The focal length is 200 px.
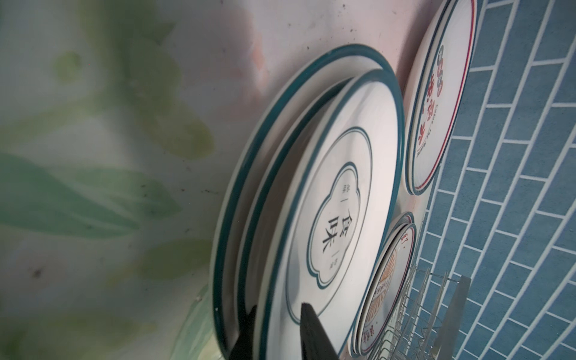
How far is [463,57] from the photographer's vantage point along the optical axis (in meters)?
0.261

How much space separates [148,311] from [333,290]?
128 mm

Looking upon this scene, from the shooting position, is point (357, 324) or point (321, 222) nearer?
point (321, 222)

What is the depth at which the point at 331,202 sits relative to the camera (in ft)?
0.432

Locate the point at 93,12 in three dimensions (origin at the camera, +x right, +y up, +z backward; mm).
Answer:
(-49, 46, -54)

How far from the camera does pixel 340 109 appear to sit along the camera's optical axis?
75 mm

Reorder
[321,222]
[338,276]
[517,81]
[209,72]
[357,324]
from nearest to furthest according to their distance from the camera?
1. [209,72]
2. [321,222]
3. [338,276]
4. [357,324]
5. [517,81]

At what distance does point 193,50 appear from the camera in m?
0.071

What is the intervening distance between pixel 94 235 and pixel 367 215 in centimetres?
18.2

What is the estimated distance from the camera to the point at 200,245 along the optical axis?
0.093m

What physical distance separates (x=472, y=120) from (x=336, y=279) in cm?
49.6

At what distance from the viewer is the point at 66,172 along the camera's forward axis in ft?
0.188

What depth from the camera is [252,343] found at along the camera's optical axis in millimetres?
64

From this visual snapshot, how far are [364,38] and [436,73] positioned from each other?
0.537 feet

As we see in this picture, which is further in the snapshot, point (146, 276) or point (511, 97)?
point (511, 97)

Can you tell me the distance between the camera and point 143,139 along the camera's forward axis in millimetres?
68

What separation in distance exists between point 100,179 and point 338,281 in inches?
6.47

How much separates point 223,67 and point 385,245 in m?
0.228

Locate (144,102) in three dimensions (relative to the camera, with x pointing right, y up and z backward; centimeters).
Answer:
(-4.4, 2.9, -6.6)

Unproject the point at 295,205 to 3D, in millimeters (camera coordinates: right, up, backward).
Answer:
(5, -3, -61)

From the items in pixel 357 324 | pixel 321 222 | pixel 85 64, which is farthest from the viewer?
pixel 357 324

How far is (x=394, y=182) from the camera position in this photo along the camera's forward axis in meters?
0.189
